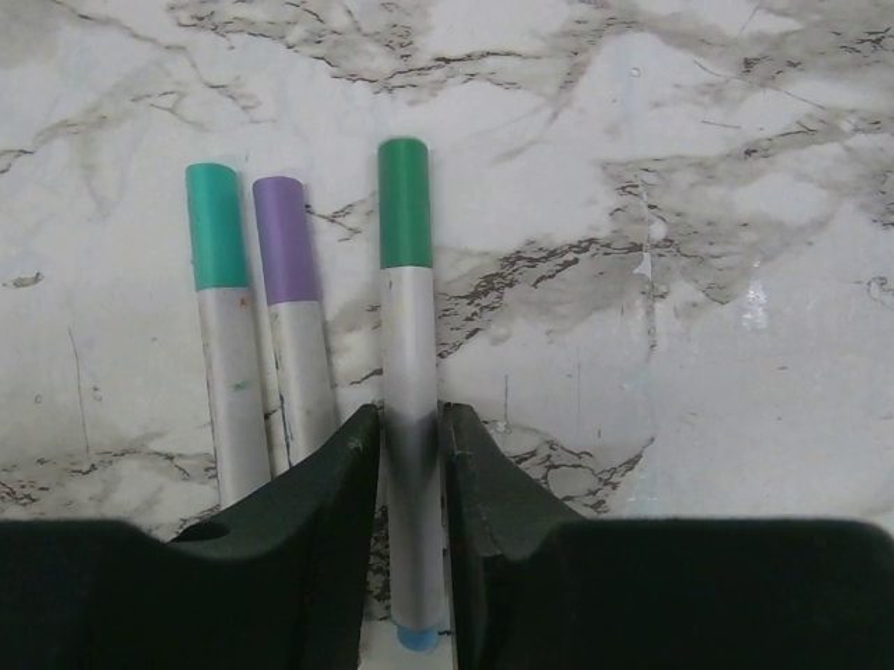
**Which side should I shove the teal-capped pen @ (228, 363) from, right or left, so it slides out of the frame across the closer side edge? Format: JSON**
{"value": "right"}

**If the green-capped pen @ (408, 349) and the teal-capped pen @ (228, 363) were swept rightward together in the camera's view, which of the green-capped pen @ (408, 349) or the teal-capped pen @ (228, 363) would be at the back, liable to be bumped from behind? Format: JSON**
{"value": "the teal-capped pen"}

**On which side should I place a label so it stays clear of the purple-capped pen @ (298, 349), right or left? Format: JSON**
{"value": "right"}

